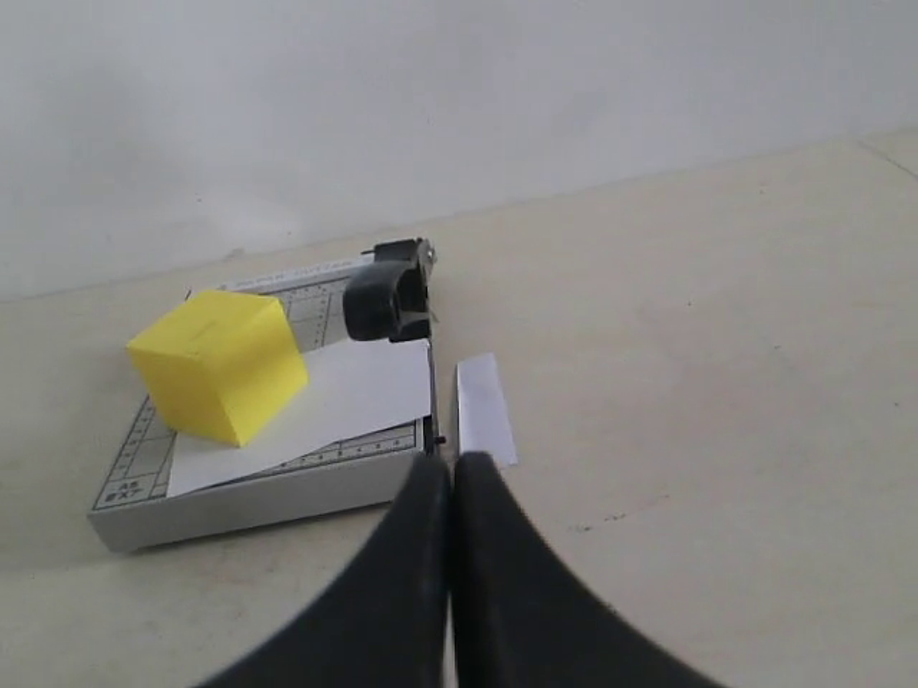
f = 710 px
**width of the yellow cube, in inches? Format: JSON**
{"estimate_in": 3.4}

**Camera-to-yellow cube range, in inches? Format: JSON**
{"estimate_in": 14.5}

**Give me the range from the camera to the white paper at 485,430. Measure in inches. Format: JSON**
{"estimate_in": 16.4}

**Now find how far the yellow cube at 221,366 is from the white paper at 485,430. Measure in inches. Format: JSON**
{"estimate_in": 6.0}

